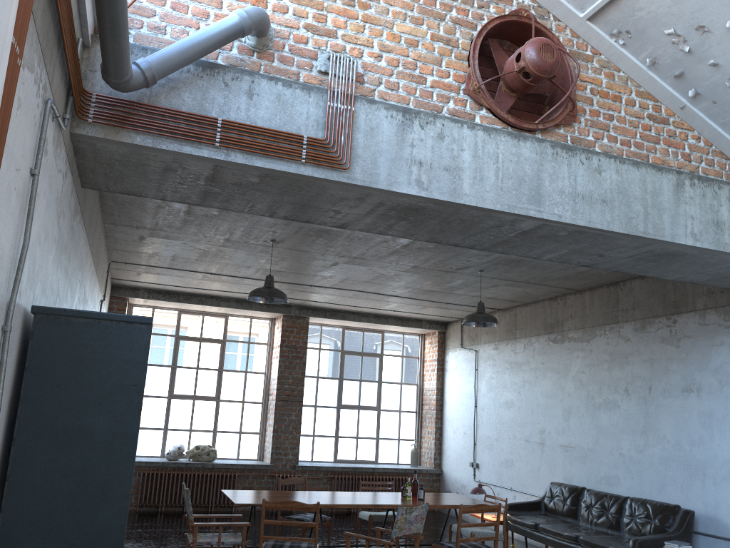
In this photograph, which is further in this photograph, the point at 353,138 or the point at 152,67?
the point at 353,138

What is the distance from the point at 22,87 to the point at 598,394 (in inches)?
332

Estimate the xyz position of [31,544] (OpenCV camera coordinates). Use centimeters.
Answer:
(-153, 124, 290)

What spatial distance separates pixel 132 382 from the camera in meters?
3.18

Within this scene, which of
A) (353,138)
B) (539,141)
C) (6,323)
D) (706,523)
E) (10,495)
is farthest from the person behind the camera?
(706,523)

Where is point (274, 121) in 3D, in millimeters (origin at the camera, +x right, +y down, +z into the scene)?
(-615, -1029, 4276)

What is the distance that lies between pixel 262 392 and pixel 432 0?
10.1m

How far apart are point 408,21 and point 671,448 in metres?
6.00

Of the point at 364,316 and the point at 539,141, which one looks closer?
the point at 539,141

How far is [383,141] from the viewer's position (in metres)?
4.54

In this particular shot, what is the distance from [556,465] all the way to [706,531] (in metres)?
2.74

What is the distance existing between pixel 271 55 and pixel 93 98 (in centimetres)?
126

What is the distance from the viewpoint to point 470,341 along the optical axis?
1264cm

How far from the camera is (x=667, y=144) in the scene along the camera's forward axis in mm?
5665

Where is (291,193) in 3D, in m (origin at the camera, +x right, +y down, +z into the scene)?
(-0.54, -0.60, 4.66)

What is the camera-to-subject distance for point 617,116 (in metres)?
5.52

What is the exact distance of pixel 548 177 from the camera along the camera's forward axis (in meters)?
5.00

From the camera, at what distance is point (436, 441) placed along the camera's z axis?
13.2 m

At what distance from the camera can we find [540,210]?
4.91m

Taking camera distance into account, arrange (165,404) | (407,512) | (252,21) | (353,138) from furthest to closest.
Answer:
1. (165,404)
2. (407,512)
3. (353,138)
4. (252,21)

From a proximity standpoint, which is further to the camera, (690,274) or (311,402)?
(311,402)

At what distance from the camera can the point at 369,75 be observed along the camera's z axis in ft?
15.5

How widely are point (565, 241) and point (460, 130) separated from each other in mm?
1473
